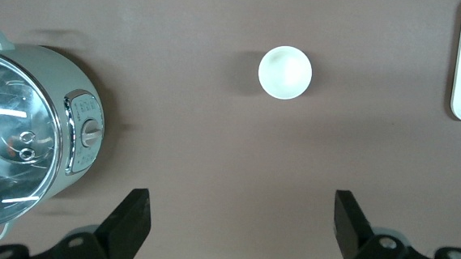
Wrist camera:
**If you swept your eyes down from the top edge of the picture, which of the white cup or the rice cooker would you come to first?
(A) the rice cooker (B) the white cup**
B

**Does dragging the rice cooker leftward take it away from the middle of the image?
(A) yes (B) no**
A

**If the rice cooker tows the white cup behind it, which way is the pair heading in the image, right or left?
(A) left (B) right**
A

